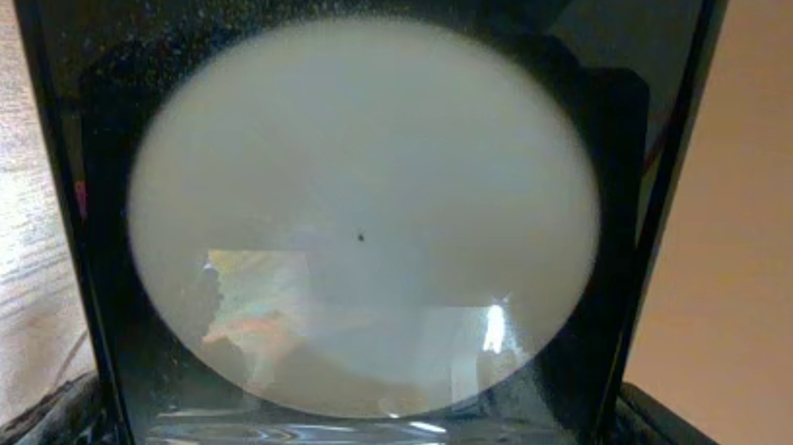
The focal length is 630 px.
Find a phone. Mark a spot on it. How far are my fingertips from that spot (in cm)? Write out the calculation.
Where the fingertips would meet: pixel (363, 413), depth ≈ 9.5 cm
Phone: pixel (370, 34), depth ≈ 6.6 cm
Ahead = object depth − fingertip depth = 6.6 − 9.5 = -2.9 cm
Right of the fingertips ≈ 0.1 cm
Down from the fingertips ≈ -5.0 cm
Straight-line distance = √(ahead² + right² + down²) = √((-2.9)² + 0.1² + (-5.0)²) = 5.8 cm
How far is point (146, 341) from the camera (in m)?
0.08
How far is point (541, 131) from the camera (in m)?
0.07
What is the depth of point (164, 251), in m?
0.08
